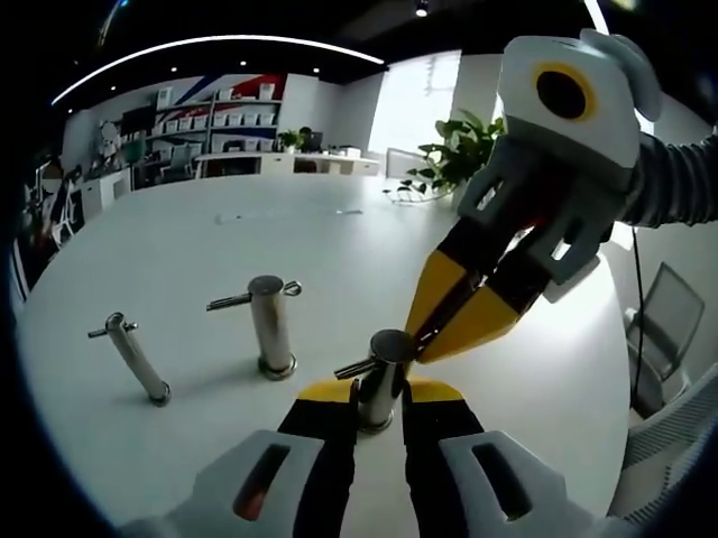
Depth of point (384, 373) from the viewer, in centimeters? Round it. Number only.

9

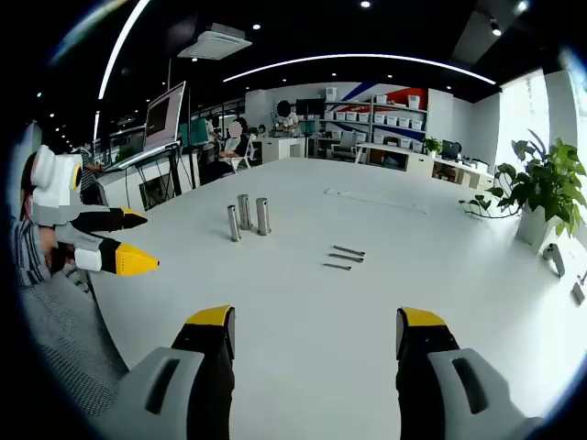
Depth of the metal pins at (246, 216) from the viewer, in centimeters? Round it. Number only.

35

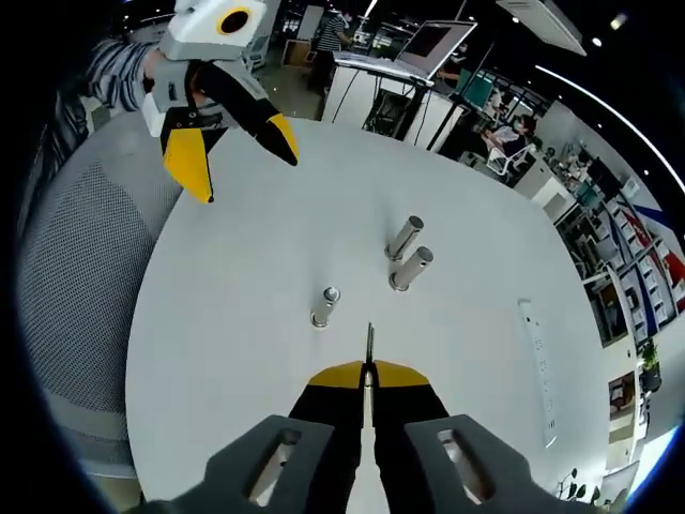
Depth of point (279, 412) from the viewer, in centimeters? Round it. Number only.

16

